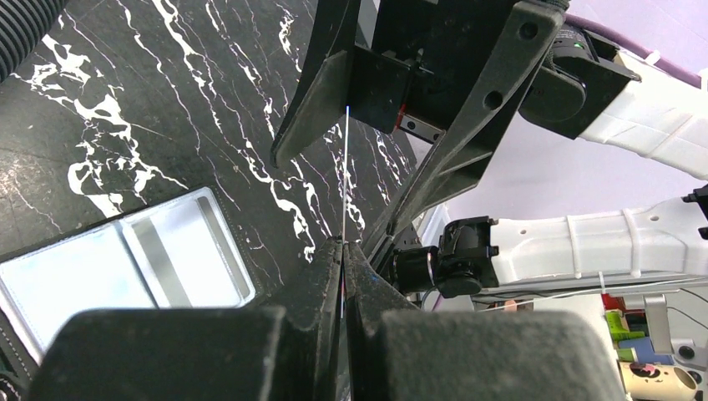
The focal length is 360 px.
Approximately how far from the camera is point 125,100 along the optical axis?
0.26 m

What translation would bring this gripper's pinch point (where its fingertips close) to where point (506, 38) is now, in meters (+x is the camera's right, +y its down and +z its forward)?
(0.075, -0.093, 0.013)

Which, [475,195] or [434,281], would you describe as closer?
[434,281]

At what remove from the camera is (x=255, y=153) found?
352 mm

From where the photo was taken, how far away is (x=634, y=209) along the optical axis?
0.37 meters

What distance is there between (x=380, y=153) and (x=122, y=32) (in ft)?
1.26

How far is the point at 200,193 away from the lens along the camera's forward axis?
27.4 cm

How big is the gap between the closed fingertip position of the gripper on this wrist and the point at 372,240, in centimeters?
35.0

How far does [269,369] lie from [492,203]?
0.75m

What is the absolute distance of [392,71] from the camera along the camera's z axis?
0.22m

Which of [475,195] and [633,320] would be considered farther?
[633,320]

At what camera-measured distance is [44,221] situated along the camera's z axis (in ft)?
0.67

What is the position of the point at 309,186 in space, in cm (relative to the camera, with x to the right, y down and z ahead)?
(-4.3, -1.9, 40.9)

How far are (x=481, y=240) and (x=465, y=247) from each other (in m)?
0.02

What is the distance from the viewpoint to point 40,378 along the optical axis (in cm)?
3.0

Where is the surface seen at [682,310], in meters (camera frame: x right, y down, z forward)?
(0.617, 0.196, 0.657)

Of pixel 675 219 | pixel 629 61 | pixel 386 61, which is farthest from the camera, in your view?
pixel 675 219

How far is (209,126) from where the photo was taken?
314 millimetres

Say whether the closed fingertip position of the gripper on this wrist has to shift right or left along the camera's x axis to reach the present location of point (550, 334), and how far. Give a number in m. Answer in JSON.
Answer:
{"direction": "right", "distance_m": 0.021}

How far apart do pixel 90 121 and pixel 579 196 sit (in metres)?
0.72

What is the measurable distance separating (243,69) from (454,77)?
23.6 cm

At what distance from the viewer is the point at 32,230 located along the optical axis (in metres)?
0.20

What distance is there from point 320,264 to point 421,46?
0.17 m

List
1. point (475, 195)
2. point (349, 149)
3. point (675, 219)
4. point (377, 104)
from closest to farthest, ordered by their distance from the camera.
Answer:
1. point (377, 104)
2. point (675, 219)
3. point (349, 149)
4. point (475, 195)

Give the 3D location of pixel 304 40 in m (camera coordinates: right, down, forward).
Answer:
(-0.056, -0.212, 0.467)

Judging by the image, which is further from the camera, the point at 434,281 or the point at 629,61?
the point at 434,281

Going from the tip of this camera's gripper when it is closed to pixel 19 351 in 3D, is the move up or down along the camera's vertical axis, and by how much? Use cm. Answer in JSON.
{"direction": "down", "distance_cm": 5.7}
